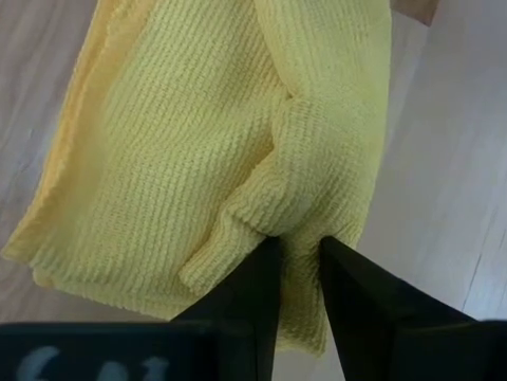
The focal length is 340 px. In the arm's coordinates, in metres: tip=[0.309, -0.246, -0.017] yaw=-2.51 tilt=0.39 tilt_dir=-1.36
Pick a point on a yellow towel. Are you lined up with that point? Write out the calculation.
Yellow towel: at (221, 159)
Where the gripper would land: (296, 253)
Gap right in the image ≈ -0.025 m
Gap up in the image ≈ 0.029 m
Image right, in the arm's axes = (cos(yaw), sin(yaw)) = (cos(-2.51), sin(-2.51)) = (-0.807, -0.590)
Image up, in the arm's axes = (-sin(yaw), cos(yaw)) = (0.590, -0.807)
Move = gap right × image right + gap up × image up = -0.025 × (-0.807, -0.590) + 0.029 × (0.590, -0.807) = (0.037, -0.009) m
New position = tip + move = (0.309, -0.246) + (0.037, -0.009) = (0.346, -0.255) m
Distance to move = √(0.037² + (-0.009)²) = 0.038 m
Lined up (within 0.02 m)? 0.038 ≥ 0.02, so no
